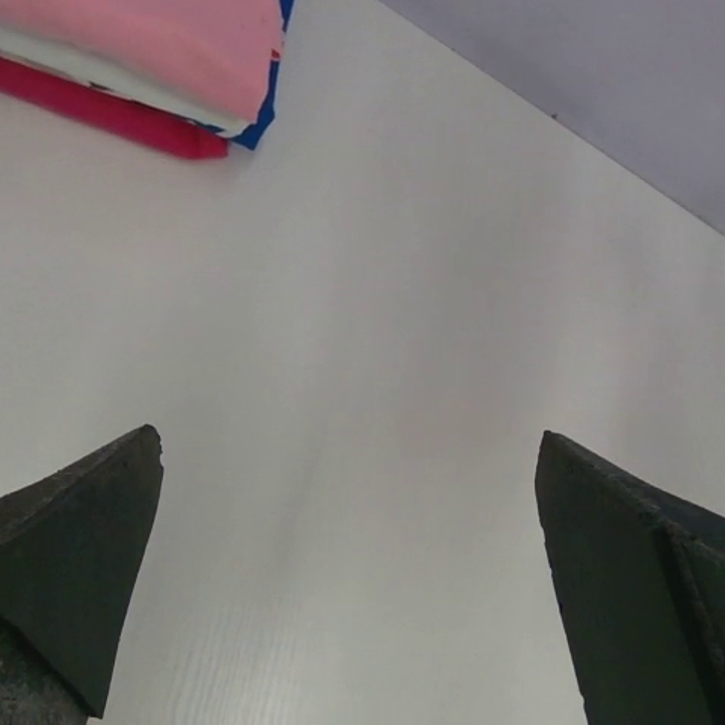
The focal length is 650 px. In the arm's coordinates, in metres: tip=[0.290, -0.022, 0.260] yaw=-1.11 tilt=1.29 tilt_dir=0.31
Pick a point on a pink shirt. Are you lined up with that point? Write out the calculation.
Pink shirt: at (200, 44)
Where the gripper would land if lowered vertically: (146, 542)
Gap right in the picture: about -0.021 m, ignoring height (the point only appears right of the landing spot because of the viewpoint)
Gap up in the picture: about 0.241 m
Picture right, in the arm's axes = (cos(yaw), sin(yaw)) = (cos(-1.11), sin(-1.11)) = (0.445, -0.896)
Picture up, in the arm's axes = (-sin(yaw), cos(yaw)) = (0.896, 0.445)
Move = gap right * picture right + gap up * picture up = -0.021 * (0.445, -0.896) + 0.241 * (0.896, 0.445) = (0.207, 0.126) m
Goal = tip + move = (0.290, -0.022) + (0.207, 0.126) = (0.497, 0.104) m
Length of the move = sqrt(0.207^2 + 0.126^2) = 0.242 m
Lined up (within 0.02 m)? 0.242 >= 0.02, so no
